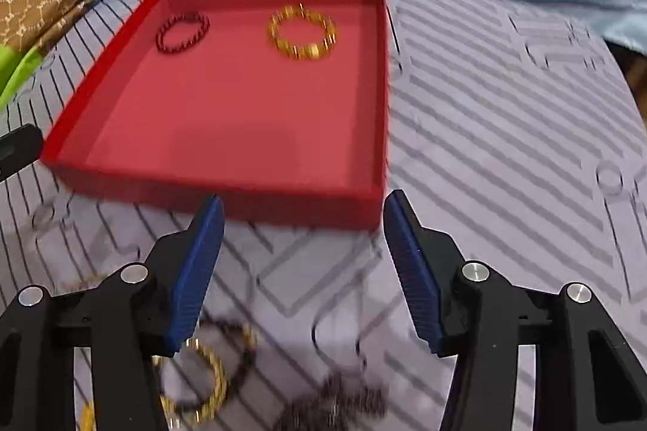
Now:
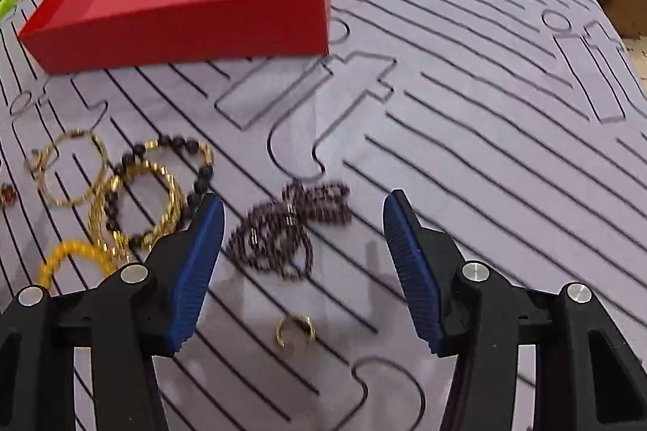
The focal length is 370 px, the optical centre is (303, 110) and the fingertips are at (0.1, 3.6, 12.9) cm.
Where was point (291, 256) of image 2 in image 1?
out of view
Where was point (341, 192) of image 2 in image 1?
[381, 391]
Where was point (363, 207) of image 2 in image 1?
[400, 398]
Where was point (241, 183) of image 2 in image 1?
[285, 370]
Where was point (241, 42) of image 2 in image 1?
[286, 207]
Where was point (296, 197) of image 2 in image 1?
[338, 391]
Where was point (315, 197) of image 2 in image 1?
[356, 393]
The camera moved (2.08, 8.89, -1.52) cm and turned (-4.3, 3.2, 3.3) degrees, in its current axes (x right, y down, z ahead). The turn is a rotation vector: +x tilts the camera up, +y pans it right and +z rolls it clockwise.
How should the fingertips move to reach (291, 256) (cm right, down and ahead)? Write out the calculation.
In image 1: out of view, so can't triangulate
Estimated depth ≈ 16.2 cm
Right of the camera ≈ -0.5 cm
Down from the camera ≈ 6.8 cm
Offset = (right, down, depth) - fingertips = (-0.5, 6.8, 16.2) - (0.1, 3.6, 12.9) = (-0.6, 3.2, 3.3) cm
Is that point where the fingertips would close? no
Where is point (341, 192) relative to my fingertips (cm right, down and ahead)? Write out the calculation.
In image 1: (381, 391)
Lens distortion: too large to triangulate
Estimated depth ≈ 17.7 cm
Right of the camera = (x - centre x) * depth / focal length = (341 - 303) * 17.7 / 370 = 1.8 cm
Down from the camera = (y - centre y) * depth / focal length = (192 - 110) * 17.7 / 370 = 3.9 cm
Offset = (right, down, depth) - fingertips = (1.8, 3.9, 17.7) - (0.1, 3.6, 12.9) = (1.7, 0.3, 4.8) cm
Is that point where the fingertips would close? no
